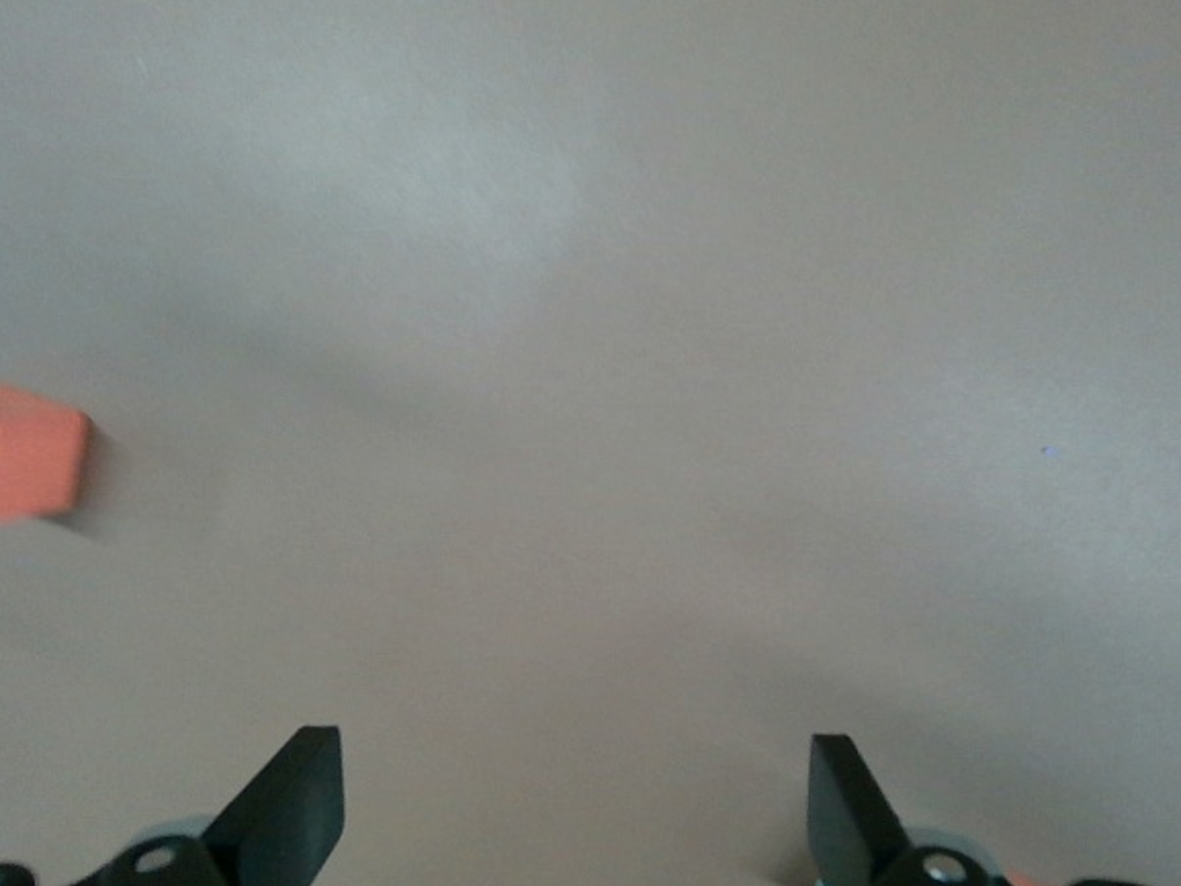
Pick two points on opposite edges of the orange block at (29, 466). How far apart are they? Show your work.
Actual size ≈ 7.0 cm
Endpoints: (29, 393), (29, 516)
Size in pixels = 516 − 393 = 123 px
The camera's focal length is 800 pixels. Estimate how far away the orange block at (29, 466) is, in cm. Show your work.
Distance = focal length × actual size ÷ size in pixels = 800 × 7.0 ÷ 123 = 45.5 cm
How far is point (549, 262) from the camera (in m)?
0.425
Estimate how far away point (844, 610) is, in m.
0.441
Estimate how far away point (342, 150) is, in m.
0.425
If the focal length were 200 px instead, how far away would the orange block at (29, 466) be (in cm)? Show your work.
Distance = focal length × actual size ÷ size in pixels = 200 × 7.0 ÷ 123 = 11.4 cm
